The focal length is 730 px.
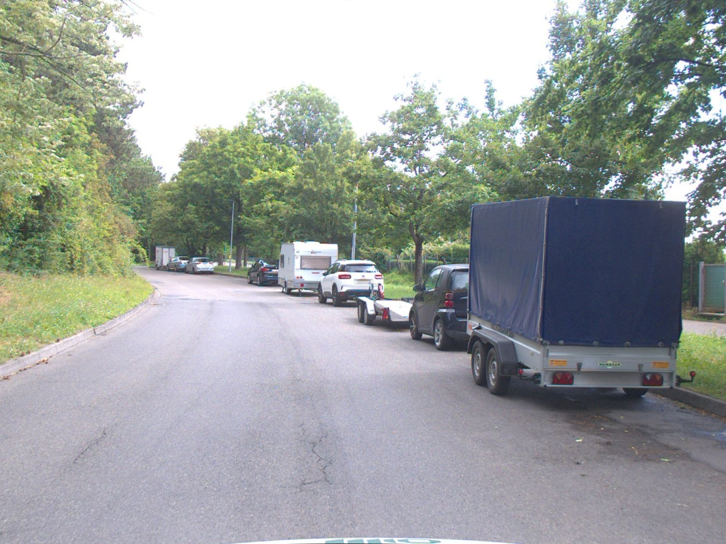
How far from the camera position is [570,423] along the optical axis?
296 inches

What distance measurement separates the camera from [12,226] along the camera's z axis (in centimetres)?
1858

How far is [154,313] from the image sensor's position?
73.9 ft

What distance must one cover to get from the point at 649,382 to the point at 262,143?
243 ft

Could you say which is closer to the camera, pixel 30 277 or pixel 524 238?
pixel 524 238

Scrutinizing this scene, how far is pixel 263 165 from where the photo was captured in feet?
210

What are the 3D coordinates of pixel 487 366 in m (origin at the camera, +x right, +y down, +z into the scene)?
(1.63, 1.17, 9.65)

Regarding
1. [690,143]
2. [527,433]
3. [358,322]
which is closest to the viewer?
[527,433]

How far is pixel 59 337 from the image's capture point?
1326cm

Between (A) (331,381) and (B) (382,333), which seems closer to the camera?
(A) (331,381)

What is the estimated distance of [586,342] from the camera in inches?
318

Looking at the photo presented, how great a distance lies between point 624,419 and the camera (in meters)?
7.73

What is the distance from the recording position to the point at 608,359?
26.8 feet

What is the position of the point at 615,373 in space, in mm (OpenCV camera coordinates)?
(2821, 1084, 8266)

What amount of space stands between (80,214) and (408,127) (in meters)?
12.3

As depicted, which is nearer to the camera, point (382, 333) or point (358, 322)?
point (382, 333)

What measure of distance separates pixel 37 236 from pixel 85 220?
5345 millimetres

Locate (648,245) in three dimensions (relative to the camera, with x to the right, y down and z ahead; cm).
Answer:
(313, -27, 813)

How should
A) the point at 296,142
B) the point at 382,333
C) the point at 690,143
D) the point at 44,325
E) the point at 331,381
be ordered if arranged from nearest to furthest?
the point at 331,381 → the point at 690,143 → the point at 44,325 → the point at 382,333 → the point at 296,142

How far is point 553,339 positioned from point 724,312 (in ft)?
63.9

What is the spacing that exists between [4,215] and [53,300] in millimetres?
2344

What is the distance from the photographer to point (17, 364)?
10.3 m

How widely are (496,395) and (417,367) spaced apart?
2.30 meters
